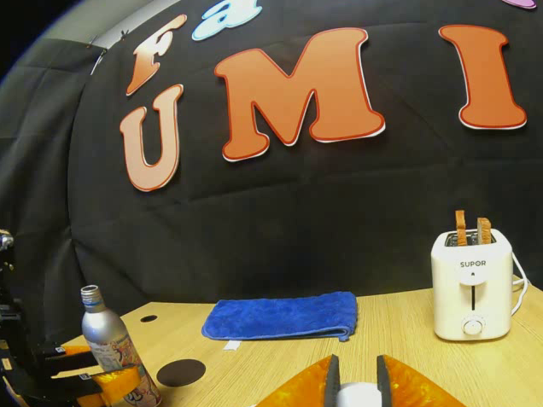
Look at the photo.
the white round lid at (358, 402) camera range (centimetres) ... 8
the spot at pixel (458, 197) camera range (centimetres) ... 41
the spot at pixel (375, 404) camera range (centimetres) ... 8
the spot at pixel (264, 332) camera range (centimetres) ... 43
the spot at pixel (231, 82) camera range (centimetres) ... 56
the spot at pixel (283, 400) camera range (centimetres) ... 9
